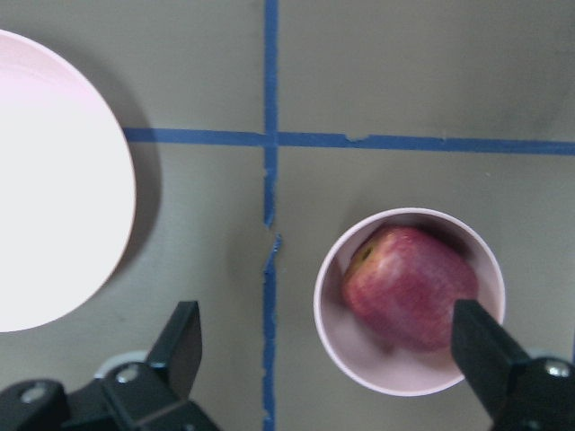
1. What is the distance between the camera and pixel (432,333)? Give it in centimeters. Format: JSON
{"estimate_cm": 26}
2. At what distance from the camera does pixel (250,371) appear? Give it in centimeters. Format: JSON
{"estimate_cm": 32}
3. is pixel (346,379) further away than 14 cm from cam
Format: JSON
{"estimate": true}
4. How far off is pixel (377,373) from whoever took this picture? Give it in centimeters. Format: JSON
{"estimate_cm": 28}
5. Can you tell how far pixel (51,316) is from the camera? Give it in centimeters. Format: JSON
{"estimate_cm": 28}
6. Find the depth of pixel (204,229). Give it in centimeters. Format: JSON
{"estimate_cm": 31}
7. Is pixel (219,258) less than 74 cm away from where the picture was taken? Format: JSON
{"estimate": true}
